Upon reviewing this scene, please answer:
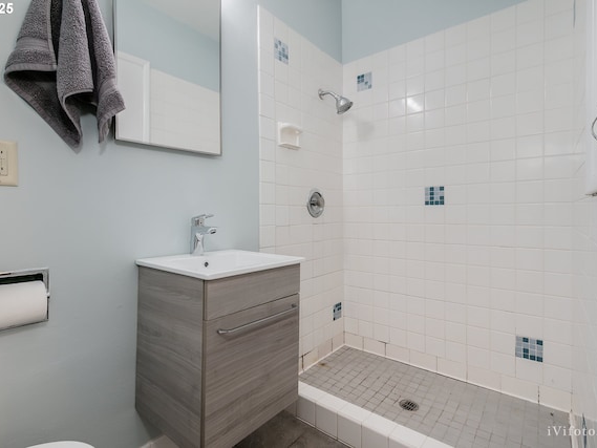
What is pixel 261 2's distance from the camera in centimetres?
176

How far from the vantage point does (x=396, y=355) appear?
84.1 inches

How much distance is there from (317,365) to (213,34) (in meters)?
2.02

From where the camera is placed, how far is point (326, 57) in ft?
7.35

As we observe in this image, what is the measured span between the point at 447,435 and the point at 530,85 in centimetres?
183

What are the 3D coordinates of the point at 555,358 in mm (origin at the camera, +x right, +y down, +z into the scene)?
(1351, 705, 1608)

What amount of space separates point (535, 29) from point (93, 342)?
2566 millimetres

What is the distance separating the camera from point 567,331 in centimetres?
158

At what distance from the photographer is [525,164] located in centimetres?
168

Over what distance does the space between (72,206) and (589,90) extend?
64.6 inches

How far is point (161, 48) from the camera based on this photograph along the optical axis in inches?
51.8

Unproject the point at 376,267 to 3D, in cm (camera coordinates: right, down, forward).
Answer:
(56, 31, 223)

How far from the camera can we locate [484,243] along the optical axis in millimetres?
1811

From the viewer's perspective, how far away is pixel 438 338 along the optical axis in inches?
77.7

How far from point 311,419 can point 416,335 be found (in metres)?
0.89

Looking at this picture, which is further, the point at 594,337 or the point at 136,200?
the point at 136,200

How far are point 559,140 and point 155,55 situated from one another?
1983 mm

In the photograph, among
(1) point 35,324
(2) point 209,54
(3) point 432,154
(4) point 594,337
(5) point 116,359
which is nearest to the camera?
(4) point 594,337

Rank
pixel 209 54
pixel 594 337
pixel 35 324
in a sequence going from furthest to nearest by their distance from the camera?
1. pixel 209 54
2. pixel 35 324
3. pixel 594 337

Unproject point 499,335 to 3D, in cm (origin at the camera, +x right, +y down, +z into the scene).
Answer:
(116, 64, 177)

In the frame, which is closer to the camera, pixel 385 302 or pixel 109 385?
pixel 109 385

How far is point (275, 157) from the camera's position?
1845 mm

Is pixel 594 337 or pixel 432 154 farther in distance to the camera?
pixel 432 154
